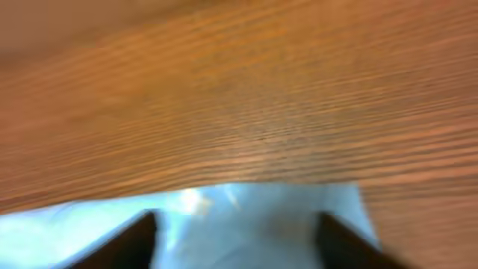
Prompt: How far forward of the tool tip is the blue fabric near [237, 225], along the tool axis?
Response: 1.3 inches

Prompt: Shift needed to aim at the blue fabric, excluding any forward motion?
Response: Right 0.0 inches, then down 1.3 inches

